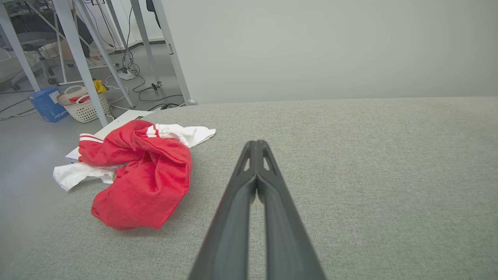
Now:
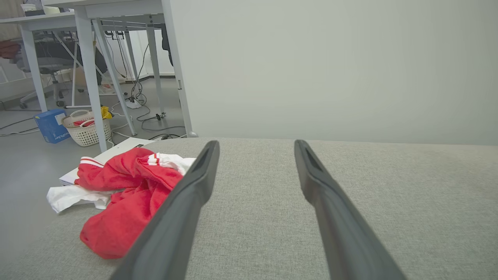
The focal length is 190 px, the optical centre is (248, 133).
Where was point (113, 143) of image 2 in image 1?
[113, 117]
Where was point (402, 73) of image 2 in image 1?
[414, 20]
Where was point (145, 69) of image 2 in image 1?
[132, 35]
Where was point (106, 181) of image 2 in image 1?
[108, 156]
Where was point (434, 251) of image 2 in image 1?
[442, 204]
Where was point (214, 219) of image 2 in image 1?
[221, 185]
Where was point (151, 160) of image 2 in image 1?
[150, 131]
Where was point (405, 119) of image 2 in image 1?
[414, 72]
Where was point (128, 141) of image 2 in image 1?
[127, 114]
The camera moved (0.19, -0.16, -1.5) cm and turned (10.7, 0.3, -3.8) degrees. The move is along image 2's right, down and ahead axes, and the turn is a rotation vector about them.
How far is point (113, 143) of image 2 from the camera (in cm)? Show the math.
Same point in image 1: (113, 117)
Lens distortion: small
Corrected for the turn = (113, 117) rotated by (-10.7, -0.3, 3.8) degrees = (112, 144)
Parallax in x = 112 - 113 = -1 px, too small to triangulate
Depth ≈ 120.8 cm
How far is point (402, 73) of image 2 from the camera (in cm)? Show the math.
Same point in image 1: (414, 20)
Lens distortion: too large to triangulate
Depth ≈ 54.6 cm
